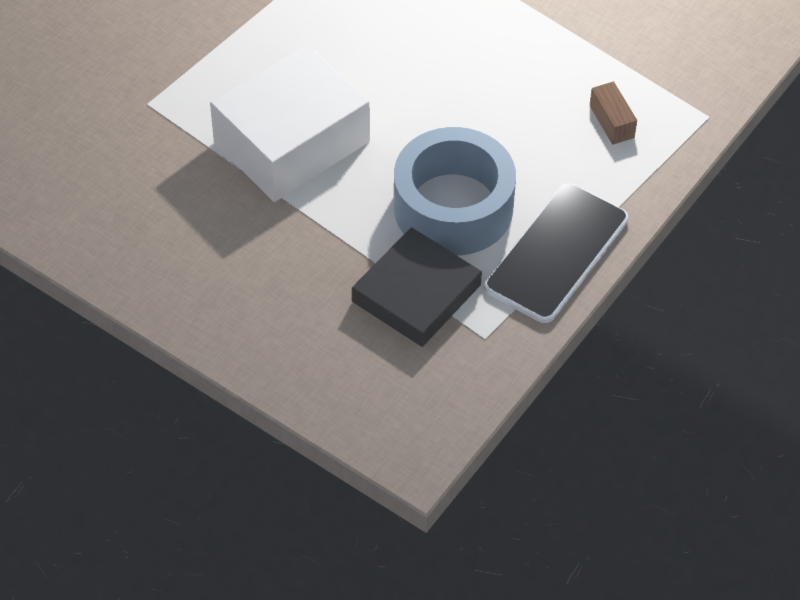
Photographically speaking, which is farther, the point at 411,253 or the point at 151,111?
the point at 151,111

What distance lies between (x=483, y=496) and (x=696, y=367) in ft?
1.169

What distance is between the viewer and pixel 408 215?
187.0 cm

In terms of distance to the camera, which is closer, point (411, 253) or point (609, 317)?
point (411, 253)

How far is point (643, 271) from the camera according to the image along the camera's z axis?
9.835ft

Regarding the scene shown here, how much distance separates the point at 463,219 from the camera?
1.849m

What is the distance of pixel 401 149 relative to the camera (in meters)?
1.956

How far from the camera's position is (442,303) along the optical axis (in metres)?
1.829

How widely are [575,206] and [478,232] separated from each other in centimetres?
10.1

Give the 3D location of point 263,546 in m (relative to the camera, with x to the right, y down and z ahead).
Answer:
(-0.174, 0.315, 2.739)

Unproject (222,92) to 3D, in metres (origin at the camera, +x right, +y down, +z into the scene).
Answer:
(-0.165, -0.193, 1.993)

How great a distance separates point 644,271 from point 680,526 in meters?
0.407

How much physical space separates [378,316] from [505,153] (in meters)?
0.188

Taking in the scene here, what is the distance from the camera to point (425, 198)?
1862 mm

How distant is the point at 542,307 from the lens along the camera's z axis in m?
1.845

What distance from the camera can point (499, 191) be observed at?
186.7 centimetres

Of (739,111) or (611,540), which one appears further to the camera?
(611,540)

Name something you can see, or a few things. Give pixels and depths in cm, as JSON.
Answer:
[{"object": "phone", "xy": [556, 252], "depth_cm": 187.9}, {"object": "block", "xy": [613, 112], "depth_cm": 195.1}]
